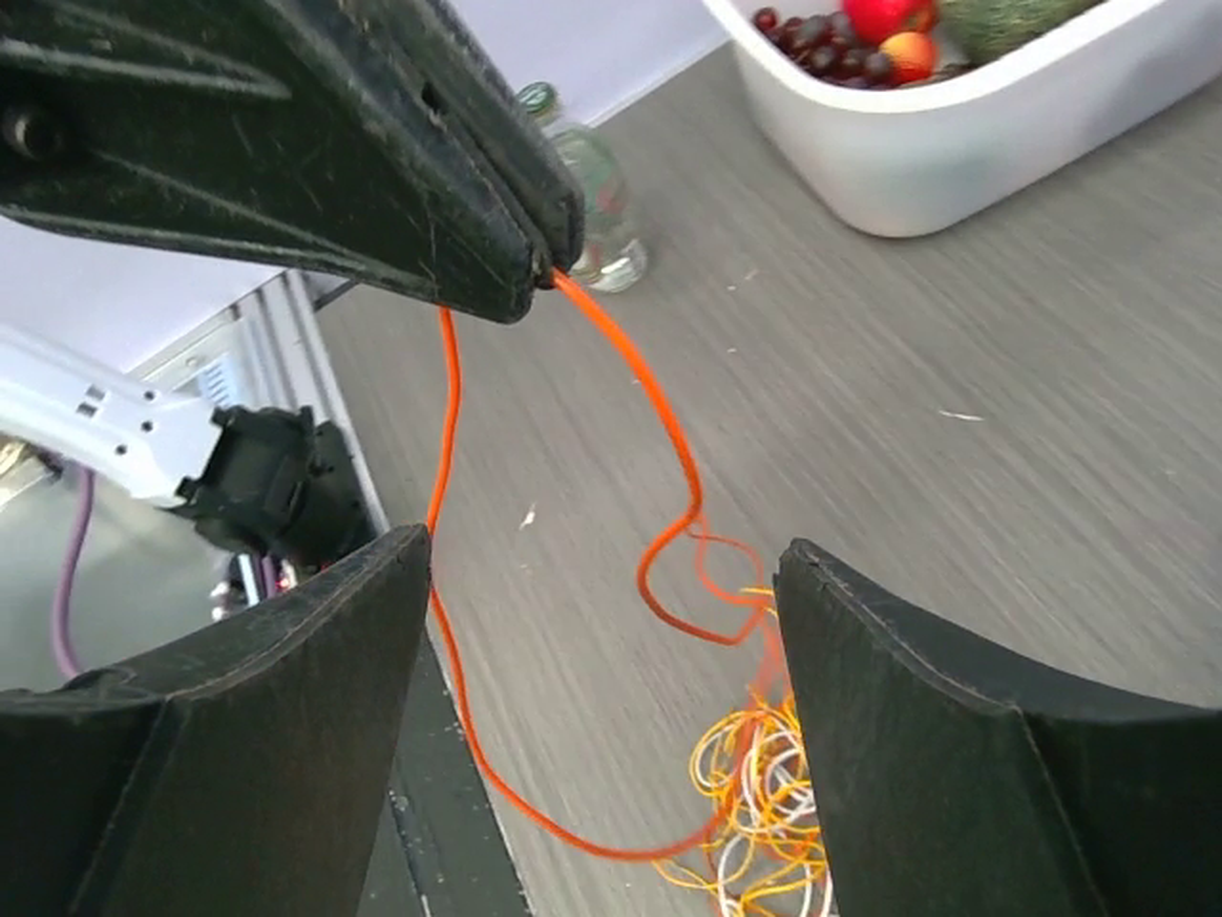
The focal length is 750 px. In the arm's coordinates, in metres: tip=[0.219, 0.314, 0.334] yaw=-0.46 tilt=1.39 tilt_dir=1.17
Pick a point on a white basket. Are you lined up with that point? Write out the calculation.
White basket: pixel (905, 161)
Going straight down, the gripper lands at: (788, 756)
Error right in the picture ≈ 0.116 m
Error up in the picture ≈ 0.316 m
Picture right, in the arm's axes = (cos(yaw), sin(yaw)) = (cos(-0.46), sin(-0.46)) = (0.896, -0.444)
Picture up, in the arm's axes = (-sin(yaw), cos(yaw)) = (0.444, 0.896)
Move = error right * picture right + error up * picture up = 0.116 * (0.896, -0.444) + 0.316 * (0.444, 0.896) = (0.244, 0.232) m
Target = tip + move = (0.219, 0.314) + (0.244, 0.232) = (0.463, 0.546) m
Distance to move = sqrt(0.244^2 + 0.232^2) = 0.337 m
Lined up (within 0.02 m)? 0.337 >= 0.02, so no
